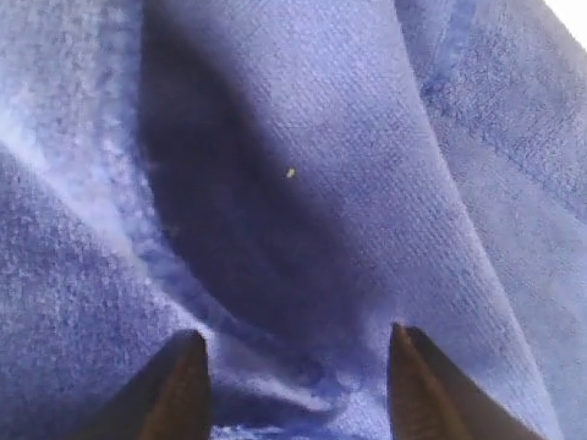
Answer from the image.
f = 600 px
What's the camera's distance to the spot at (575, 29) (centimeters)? Somewhere near 20.3 centimeters.
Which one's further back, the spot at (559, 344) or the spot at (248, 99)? the spot at (559, 344)
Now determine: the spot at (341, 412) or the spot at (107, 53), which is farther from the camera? It would be the spot at (341, 412).
